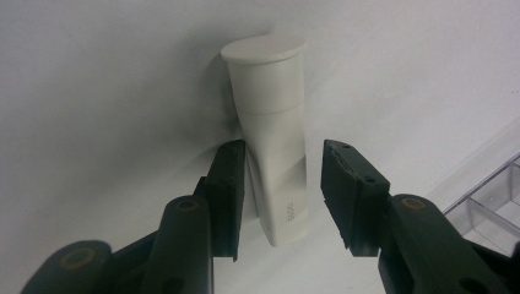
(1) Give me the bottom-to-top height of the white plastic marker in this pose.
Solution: 2.1 cm
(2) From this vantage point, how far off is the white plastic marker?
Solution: 8.5 cm
